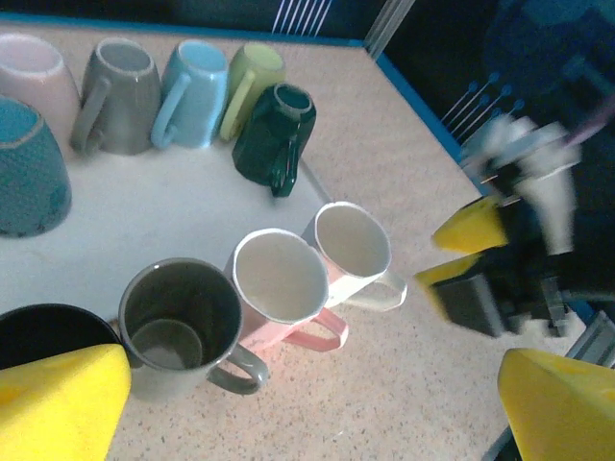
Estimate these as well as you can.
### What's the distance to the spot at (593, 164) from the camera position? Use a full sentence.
In this image, the depth of the spot at (593, 164) is roughly 0.629 m.

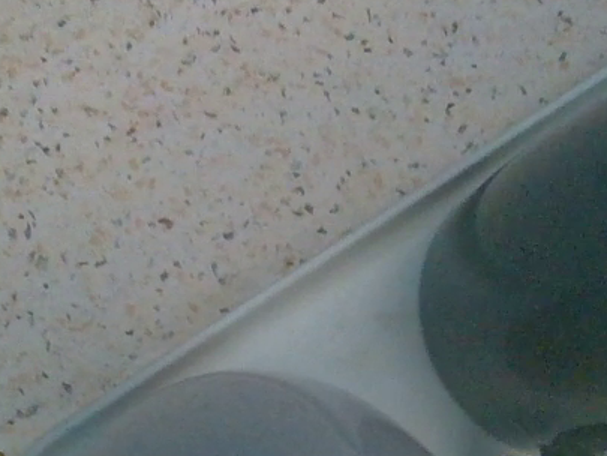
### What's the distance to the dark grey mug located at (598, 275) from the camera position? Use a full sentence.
In this image, the depth of the dark grey mug located at (598, 275) is roughly 0.097 m.

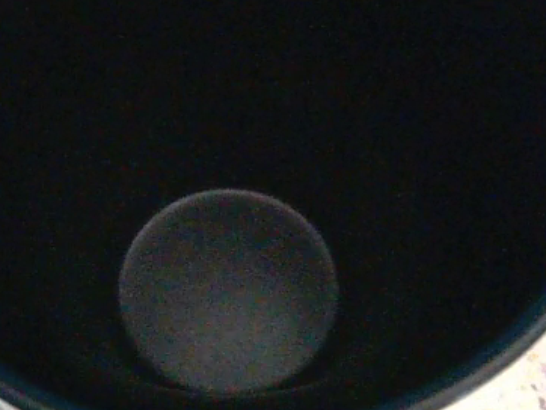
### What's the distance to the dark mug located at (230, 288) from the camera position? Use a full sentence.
In this image, the depth of the dark mug located at (230, 288) is roughly 0.153 m.

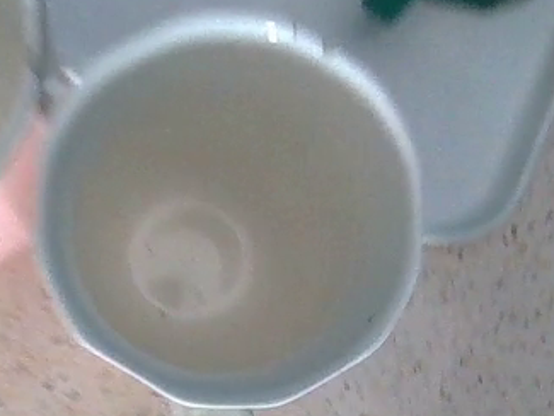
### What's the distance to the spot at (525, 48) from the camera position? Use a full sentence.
In this image, the depth of the spot at (525, 48) is roughly 0.290 m.

